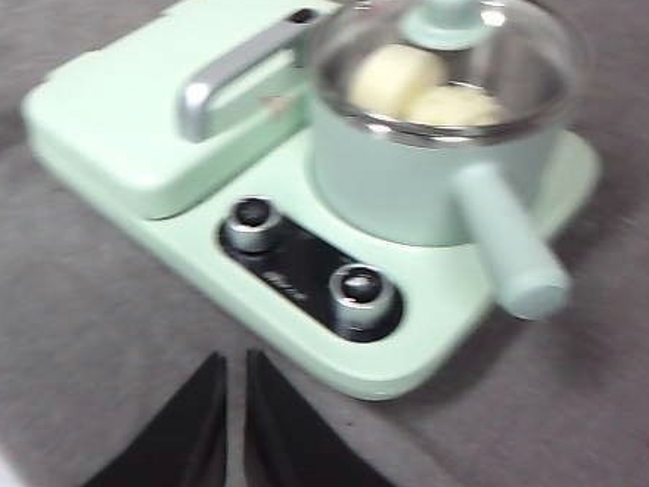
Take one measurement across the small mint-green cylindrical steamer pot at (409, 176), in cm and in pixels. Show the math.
Real span ≈ 13.4 cm
Edge pixels: (313, 132), (552, 149)
Span in pixels = √((552 - 313)² + (149 - 132)²) = 240 px
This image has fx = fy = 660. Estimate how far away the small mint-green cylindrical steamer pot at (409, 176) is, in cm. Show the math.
Distance from the camera = focal length · real span / span in pixels = 660 · 13.4 / 240 = 36.9 cm
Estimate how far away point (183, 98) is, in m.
0.432
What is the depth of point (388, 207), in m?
0.392
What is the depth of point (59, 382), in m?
0.425
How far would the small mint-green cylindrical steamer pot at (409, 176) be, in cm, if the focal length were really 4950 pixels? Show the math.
Distance from the camera = focal length · real span / span in pixels = 4950 · 13.4 / 240 = 276.4 cm
